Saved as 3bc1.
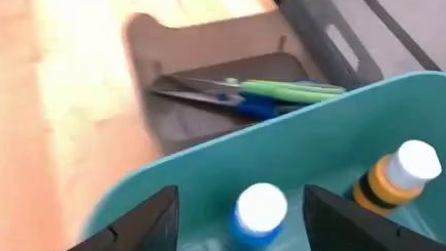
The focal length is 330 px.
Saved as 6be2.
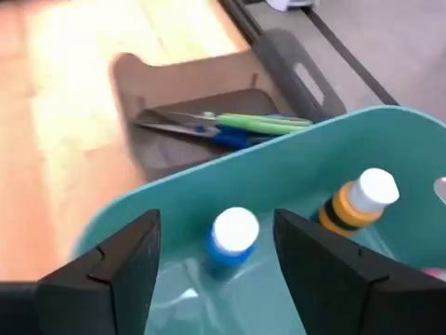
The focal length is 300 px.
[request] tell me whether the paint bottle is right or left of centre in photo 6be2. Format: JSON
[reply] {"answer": "right"}
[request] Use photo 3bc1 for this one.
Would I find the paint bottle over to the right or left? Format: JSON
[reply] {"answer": "right"}
